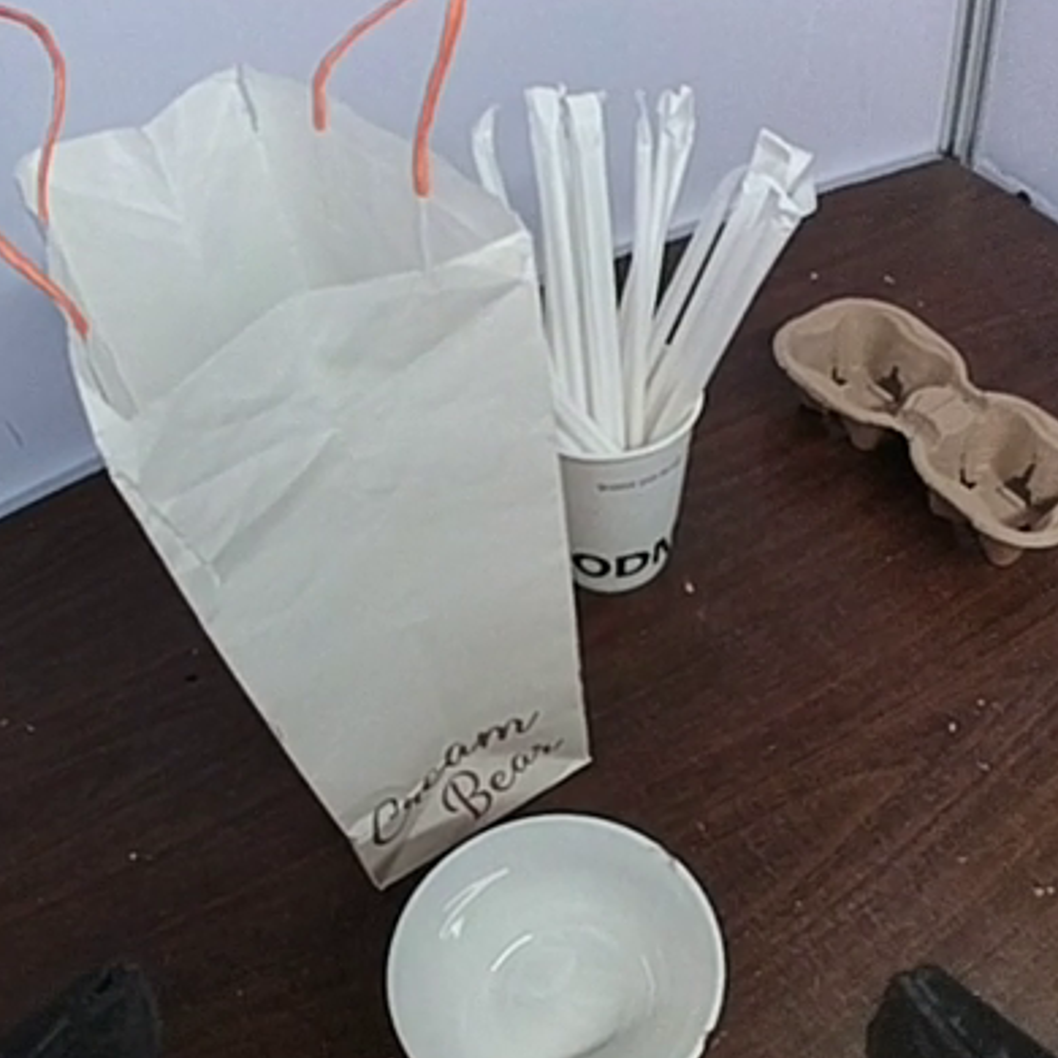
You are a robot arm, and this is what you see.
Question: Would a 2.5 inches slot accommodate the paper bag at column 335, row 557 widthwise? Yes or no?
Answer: No

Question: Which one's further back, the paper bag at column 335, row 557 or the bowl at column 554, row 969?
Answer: The bowl

